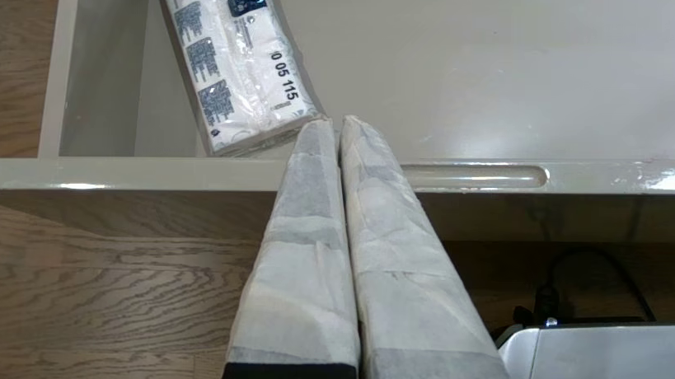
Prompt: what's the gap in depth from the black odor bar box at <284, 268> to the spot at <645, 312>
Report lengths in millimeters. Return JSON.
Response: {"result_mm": null}

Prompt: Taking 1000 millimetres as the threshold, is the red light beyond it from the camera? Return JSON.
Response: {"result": null}

